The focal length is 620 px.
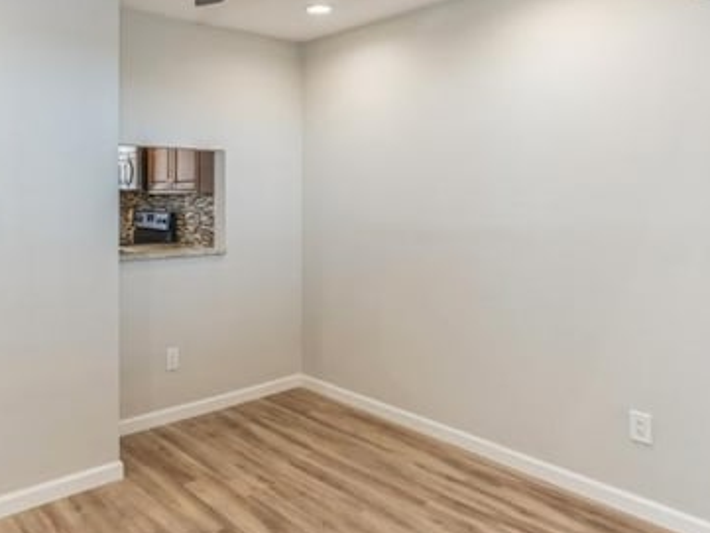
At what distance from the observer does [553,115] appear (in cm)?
306

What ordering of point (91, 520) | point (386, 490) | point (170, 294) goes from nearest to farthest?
point (91, 520)
point (386, 490)
point (170, 294)

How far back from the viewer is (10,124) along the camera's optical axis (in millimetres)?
2415

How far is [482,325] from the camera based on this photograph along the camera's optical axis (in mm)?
3417

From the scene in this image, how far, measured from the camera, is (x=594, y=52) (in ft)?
9.49

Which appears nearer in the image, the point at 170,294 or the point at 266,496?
the point at 266,496

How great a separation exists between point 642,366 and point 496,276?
76 centimetres

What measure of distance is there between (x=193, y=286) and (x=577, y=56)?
2.39m

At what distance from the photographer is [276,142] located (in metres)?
4.11

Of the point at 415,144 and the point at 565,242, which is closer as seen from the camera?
the point at 565,242

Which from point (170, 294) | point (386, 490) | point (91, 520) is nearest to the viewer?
point (91, 520)

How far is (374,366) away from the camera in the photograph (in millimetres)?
3976

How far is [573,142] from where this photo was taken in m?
3.00

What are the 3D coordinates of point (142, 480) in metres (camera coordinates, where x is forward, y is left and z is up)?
(2.94, 1.02, -1.02)

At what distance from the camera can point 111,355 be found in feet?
9.41

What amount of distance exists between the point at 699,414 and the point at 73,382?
262cm

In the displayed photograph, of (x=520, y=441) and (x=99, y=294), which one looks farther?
(x=520, y=441)

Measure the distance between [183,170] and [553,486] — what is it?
9.43 feet

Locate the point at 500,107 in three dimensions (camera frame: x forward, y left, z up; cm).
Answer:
(324, -72, 81)

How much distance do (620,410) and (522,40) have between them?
1.76 m

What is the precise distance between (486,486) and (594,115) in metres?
1.77

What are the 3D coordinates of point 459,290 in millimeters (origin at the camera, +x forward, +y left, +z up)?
(3503, -541, -119)

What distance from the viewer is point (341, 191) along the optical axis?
4.04m
